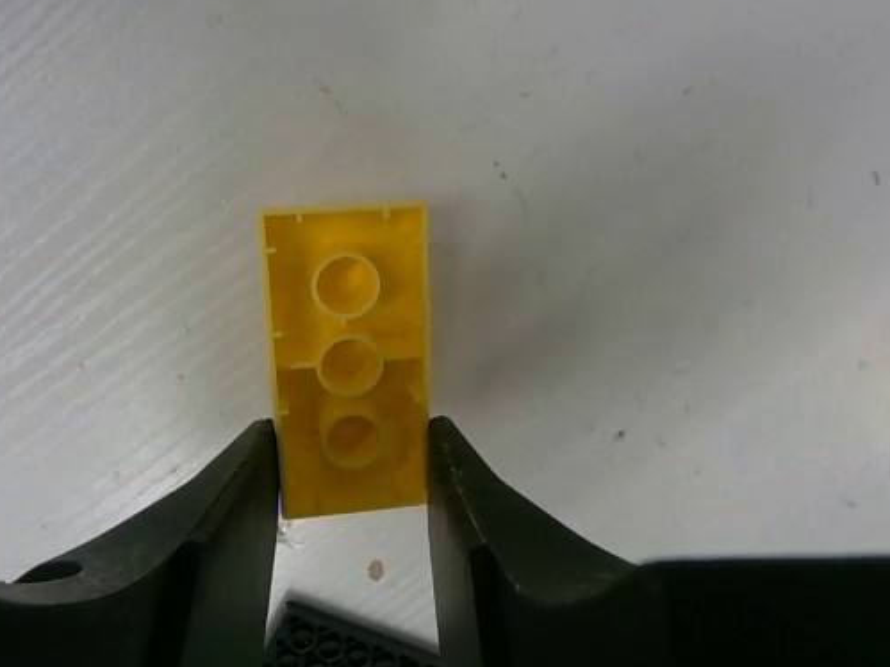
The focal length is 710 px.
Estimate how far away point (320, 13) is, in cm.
13.9
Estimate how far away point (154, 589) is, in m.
0.068
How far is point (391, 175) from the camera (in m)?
0.150
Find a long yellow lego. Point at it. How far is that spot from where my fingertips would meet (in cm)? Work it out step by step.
Where the fingertips would meet: at (355, 438), depth ≈ 14.9 cm
Long yellow lego: at (343, 266), depth ≈ 13.4 cm
Ahead = object depth − fingertip depth = 13.4 − 14.9 = -1.5 cm
Right of the fingertips ≈ -0.2 cm
Down from the fingertips ≈ -3.5 cm
Total distance = √(ahead² + right² + down²) = √((-1.5)² + (-0.2)² + (-3.5)²) = 3.8 cm
